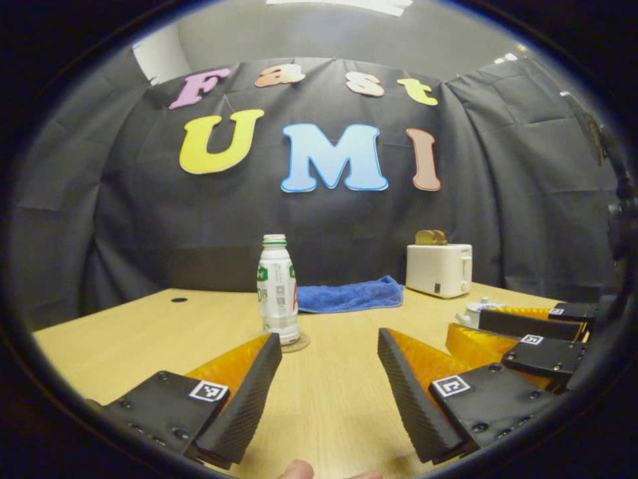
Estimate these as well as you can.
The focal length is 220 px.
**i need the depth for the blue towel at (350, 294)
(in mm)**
The blue towel at (350, 294) sits about 546 millimeters away.

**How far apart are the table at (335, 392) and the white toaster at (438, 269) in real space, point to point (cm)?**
Roughly 47.9 centimeters.

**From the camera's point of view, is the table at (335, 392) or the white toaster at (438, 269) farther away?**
the white toaster

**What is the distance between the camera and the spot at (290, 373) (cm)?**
Around 23.8 centimeters.

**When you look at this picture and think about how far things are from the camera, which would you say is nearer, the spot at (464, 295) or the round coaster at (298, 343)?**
The round coaster at (298, 343) is the nearer one.

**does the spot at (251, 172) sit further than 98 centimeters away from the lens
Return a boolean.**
False

